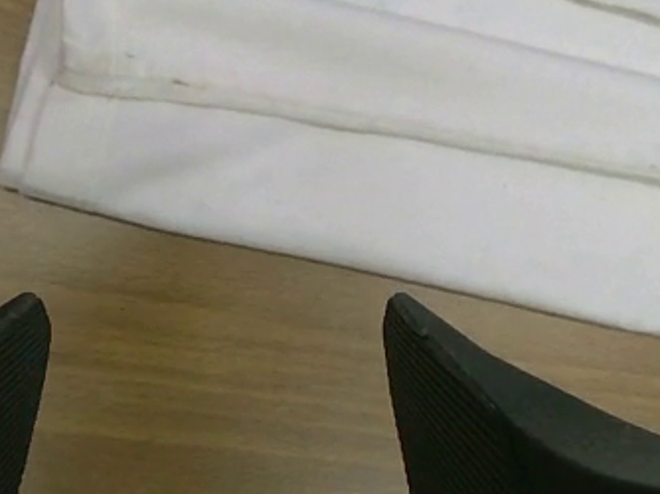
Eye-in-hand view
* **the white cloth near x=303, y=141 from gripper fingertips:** 10 cm
